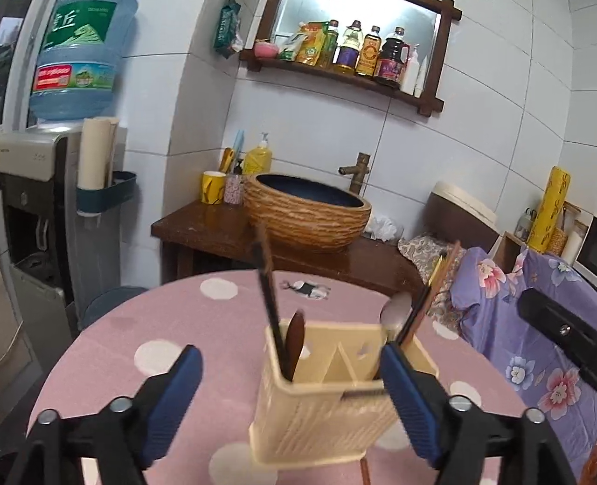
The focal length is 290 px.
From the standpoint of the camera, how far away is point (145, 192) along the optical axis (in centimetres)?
74.3

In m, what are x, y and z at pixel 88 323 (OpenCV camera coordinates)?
(-0.583, 0.210, 0.612)

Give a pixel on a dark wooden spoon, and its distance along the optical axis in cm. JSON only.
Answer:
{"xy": [294, 345], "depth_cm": 21.8}

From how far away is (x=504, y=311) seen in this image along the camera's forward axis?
25.12 inches

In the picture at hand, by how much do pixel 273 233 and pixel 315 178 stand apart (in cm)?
42.0

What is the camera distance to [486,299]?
0.637 metres

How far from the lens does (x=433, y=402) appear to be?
0.231ft

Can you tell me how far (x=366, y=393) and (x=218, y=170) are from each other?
1.002 metres

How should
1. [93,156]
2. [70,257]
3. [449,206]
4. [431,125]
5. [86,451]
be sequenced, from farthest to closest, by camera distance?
[431,125] > [449,206] > [70,257] > [93,156] > [86,451]

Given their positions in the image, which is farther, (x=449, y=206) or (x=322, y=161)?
(x=322, y=161)

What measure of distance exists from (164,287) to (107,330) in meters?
0.148

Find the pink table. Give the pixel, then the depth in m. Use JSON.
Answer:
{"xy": [114, 378], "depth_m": 0.268}

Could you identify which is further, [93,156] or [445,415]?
[93,156]

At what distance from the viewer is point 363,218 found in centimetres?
75.6

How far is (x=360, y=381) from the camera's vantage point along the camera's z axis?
26.4cm

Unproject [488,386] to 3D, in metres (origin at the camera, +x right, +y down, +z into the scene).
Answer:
(0.363, 0.259, 0.401)

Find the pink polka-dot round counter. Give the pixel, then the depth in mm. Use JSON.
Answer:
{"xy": [179, 331], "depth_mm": 381}

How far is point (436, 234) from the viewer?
37.62 inches

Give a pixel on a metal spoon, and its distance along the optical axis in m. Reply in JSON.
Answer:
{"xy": [396, 313], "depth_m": 0.243}

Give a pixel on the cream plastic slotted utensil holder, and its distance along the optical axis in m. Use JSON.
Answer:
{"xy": [319, 420], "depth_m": 0.188}

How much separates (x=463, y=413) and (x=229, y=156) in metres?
1.058

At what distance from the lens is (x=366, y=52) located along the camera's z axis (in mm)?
819
